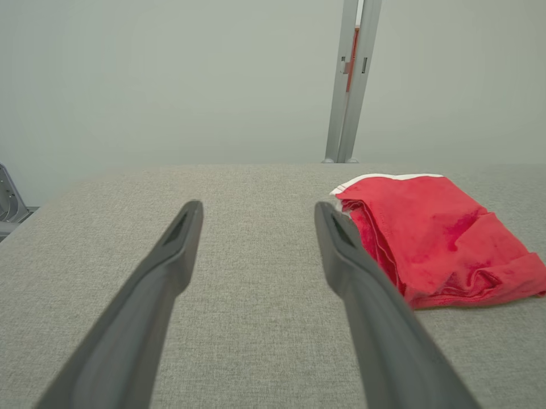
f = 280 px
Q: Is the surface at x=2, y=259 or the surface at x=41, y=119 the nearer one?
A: The surface at x=2, y=259.
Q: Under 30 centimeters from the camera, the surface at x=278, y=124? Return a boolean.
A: False
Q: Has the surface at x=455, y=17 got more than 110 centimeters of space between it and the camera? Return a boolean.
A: False
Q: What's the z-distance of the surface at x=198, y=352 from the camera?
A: 20.5 centimeters.
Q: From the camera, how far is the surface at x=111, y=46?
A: 60.2 centimeters.
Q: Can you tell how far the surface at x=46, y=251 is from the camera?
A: 28.7 centimeters.
